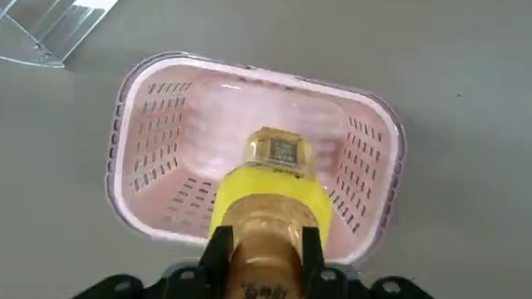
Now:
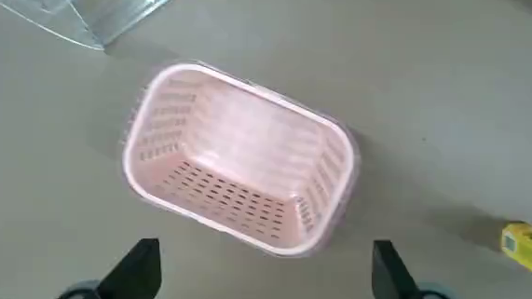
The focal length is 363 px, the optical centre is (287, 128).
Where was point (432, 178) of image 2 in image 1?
[476, 136]
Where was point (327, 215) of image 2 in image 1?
[378, 208]
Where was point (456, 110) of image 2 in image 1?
[490, 53]
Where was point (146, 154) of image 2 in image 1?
[141, 180]
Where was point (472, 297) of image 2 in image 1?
out of view
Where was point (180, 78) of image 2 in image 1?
[162, 79]
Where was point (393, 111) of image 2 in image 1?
[417, 69]
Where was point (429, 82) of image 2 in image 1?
[453, 26]
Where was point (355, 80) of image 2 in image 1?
[367, 42]
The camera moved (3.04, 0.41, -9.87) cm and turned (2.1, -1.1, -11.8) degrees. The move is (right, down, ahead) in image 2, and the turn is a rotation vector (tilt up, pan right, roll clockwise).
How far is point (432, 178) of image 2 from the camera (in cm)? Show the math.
Same point in image 1: (476, 136)
Lens distortion: small
Corrected for the turn = (476, 136) rotated by (-2.1, 1.1, 11.8) degrees = (478, 189)
Shift in x = 478 - 432 = 46 px
Pixels from centre = 478 - 287 = 191 px
Depth = (focal length * move right - pixels from centre * move ahead) / shift = (363 * 3.04 - 191 * (-9.87)) / 46 = (1103.52 - (-1885.17)) / 46 = 2988.69 / 46 = 65.0 cm
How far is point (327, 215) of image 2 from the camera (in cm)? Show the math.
Same point in image 1: (378, 208)
Lens distortion: small
Corrected for the turn = (378, 208) rotated by (-2.1, 1.1, 11.8) degrees = (366, 240)
Shift in x = 366 - 327 = 39 px
Pixels from centre = 366 - 287 = 79 px
Depth = (focal length * move right - pixels from centre * move ahead) / shift = (363 * 3.04 - 79 * (-9.87)) / 39 = (1103.52 - (-779.73)) / 39 = 1883.25 / 39 = 48.3 cm
